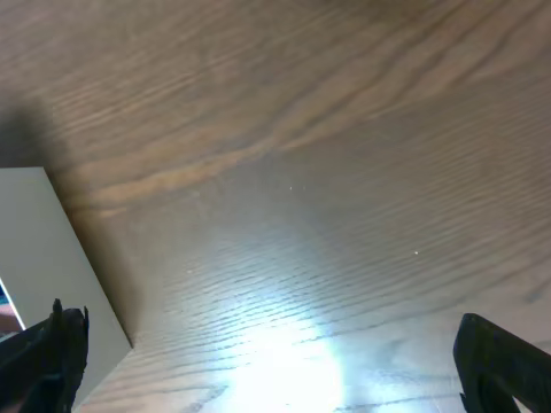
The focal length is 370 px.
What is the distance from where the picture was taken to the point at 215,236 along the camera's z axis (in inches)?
12.65

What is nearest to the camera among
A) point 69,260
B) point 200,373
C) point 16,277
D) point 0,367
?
point 0,367

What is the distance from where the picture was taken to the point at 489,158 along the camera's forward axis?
0.287 m

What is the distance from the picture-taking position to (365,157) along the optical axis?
0.298 metres

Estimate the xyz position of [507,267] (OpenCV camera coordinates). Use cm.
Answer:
(18.4, 4.9, 29.5)

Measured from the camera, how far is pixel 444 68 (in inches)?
11.12

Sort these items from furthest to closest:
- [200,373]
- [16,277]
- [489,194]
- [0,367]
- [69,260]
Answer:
[200,373], [69,260], [489,194], [16,277], [0,367]

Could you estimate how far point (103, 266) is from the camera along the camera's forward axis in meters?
0.338

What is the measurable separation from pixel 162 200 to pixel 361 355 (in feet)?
0.711

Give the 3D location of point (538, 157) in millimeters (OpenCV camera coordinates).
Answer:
(200, -37, 283)

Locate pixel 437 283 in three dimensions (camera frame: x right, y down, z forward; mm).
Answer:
(132, 63, 304)

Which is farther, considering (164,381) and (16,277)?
(164,381)

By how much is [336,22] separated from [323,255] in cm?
18.5

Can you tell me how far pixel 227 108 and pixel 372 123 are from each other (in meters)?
0.117

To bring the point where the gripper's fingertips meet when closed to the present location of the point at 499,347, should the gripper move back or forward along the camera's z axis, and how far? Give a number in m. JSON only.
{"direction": "back", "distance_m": 0.017}

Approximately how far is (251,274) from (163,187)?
0.352ft

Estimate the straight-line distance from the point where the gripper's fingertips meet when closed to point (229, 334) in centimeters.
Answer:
25.2

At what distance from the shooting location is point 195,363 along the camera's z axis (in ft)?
1.112

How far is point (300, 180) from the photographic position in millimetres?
307

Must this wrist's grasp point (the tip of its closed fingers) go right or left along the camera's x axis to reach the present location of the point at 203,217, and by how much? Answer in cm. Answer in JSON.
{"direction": "left", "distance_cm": 6.0}

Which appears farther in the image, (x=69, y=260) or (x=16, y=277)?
(x=69, y=260)

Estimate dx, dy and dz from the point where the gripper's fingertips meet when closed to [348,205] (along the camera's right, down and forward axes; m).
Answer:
(0.061, -0.035, 0.210)

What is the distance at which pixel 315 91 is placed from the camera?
29.6 centimetres

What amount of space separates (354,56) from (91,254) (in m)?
0.284

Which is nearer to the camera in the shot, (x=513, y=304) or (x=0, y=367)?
(x=0, y=367)

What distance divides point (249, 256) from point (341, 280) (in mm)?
80

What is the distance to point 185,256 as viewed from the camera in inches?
12.87
